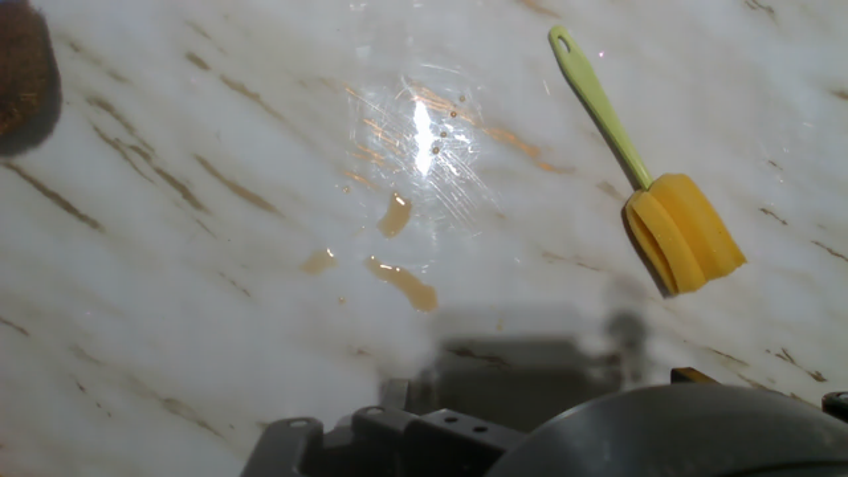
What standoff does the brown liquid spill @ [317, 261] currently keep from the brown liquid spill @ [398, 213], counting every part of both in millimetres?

~38 mm

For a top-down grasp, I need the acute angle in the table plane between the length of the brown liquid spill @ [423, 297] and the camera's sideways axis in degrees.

~40°

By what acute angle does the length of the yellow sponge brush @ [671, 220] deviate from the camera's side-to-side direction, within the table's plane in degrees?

~59°

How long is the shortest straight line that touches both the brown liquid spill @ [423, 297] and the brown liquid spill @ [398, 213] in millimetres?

~18 mm

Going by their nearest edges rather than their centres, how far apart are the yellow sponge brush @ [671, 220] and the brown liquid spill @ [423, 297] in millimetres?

~140 mm

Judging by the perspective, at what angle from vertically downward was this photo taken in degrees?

~1°

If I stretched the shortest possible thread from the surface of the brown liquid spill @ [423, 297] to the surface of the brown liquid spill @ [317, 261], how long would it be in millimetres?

~21 mm

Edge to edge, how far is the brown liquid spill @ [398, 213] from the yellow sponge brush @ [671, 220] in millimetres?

~135 mm

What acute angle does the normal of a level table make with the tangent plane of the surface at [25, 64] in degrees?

~17°

